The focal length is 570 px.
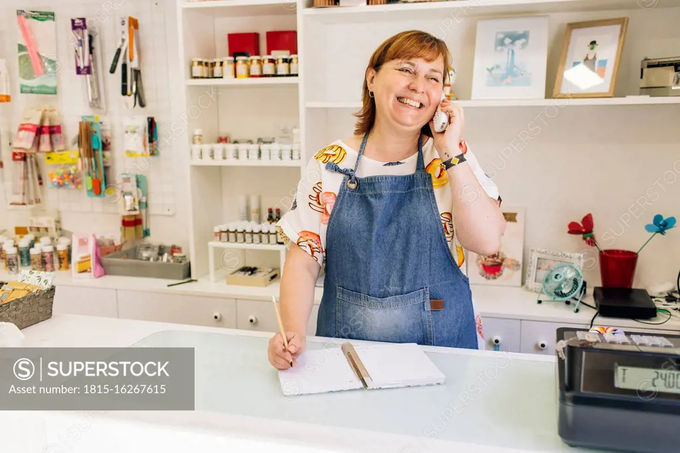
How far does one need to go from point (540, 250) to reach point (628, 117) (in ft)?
2.43

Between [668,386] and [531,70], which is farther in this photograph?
[531,70]

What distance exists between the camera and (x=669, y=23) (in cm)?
258

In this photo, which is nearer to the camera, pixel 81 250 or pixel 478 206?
pixel 478 206

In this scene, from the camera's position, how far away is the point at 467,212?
1514 mm

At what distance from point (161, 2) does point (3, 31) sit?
1.05m

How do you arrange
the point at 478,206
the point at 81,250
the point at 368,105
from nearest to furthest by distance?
1. the point at 478,206
2. the point at 368,105
3. the point at 81,250

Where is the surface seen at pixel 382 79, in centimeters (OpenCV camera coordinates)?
(13, -43, 168)

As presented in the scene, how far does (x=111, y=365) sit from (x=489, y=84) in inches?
81.4

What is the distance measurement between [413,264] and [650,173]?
1700 millimetres

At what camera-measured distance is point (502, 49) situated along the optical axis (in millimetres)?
2672

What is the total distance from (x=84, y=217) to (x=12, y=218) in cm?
53

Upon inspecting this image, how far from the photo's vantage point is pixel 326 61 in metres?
3.00

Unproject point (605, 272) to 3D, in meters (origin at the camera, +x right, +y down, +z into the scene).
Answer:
(1.24, 0.21, 2.66)

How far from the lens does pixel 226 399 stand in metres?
1.19

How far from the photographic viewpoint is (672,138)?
105 inches

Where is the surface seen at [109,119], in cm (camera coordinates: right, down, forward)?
(-133, -62, 332)

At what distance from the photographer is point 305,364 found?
1.33 m

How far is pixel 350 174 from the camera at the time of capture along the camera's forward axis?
172 cm

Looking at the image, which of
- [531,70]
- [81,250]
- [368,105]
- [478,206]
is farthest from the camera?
[81,250]

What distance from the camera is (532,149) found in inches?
112

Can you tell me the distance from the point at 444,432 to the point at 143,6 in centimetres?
294

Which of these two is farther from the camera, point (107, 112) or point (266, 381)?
point (107, 112)
